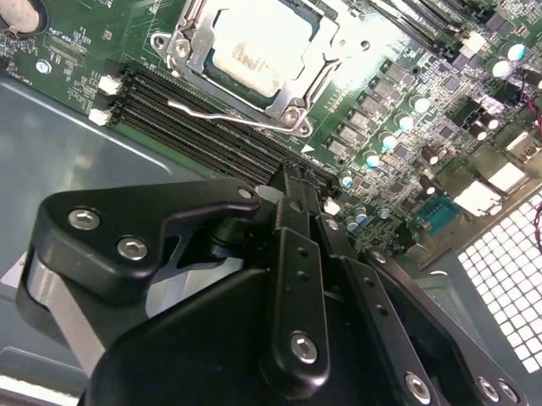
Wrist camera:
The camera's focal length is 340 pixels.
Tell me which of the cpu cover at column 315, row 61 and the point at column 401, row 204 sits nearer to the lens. cpu cover at column 315, row 61
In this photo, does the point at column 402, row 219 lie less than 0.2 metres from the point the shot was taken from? No.
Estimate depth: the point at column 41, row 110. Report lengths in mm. 193
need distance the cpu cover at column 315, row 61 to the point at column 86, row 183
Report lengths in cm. 15.9
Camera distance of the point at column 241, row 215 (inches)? 4.2
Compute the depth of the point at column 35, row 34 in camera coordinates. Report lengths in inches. 7.0
